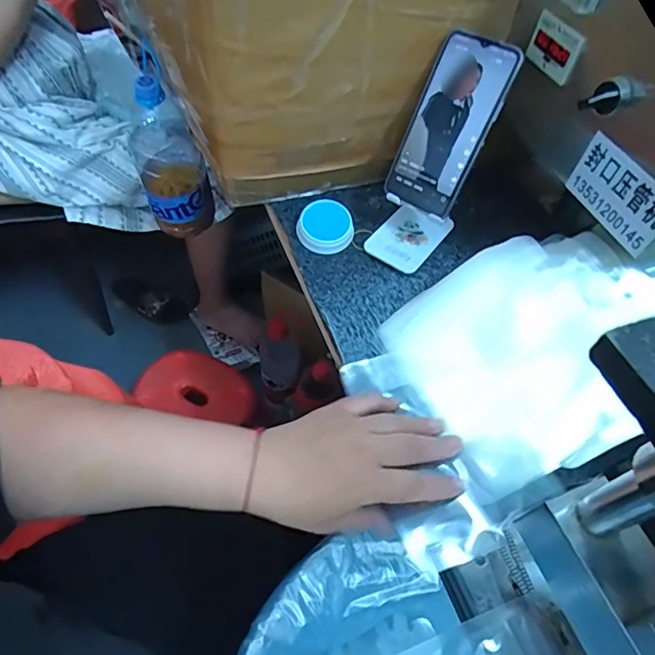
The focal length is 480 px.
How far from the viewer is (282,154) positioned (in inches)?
20.58

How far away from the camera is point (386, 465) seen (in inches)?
14.71

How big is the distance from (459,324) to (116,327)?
1.006 m

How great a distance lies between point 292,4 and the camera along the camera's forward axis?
0.416 m

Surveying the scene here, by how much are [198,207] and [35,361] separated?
313mm

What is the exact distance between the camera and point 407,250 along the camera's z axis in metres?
0.530

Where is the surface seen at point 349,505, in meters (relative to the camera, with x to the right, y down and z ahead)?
(0.017, 0.135, 0.364)

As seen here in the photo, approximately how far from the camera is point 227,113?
47.6 centimetres

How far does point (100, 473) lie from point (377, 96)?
430 millimetres

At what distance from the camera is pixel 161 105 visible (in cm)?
63.3

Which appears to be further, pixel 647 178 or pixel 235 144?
pixel 235 144

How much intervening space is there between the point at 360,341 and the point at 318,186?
21.3 centimetres

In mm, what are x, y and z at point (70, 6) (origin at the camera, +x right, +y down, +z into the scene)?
(-587, -733, 1096)

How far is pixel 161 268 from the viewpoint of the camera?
1207 millimetres

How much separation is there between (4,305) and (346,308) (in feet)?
3.150

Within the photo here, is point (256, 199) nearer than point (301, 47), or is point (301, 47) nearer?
point (301, 47)

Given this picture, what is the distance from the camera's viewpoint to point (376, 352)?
1.531ft

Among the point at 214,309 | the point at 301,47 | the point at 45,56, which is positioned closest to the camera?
the point at 301,47

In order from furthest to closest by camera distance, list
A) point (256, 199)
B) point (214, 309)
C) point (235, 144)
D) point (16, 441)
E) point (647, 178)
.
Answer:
point (214, 309), point (256, 199), point (235, 144), point (647, 178), point (16, 441)

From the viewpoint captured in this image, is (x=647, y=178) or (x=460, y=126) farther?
(x=460, y=126)

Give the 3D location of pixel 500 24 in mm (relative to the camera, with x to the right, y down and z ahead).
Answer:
(167, -294, 466)

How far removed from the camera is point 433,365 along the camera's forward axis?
1.543 ft

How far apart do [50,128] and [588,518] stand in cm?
93.8
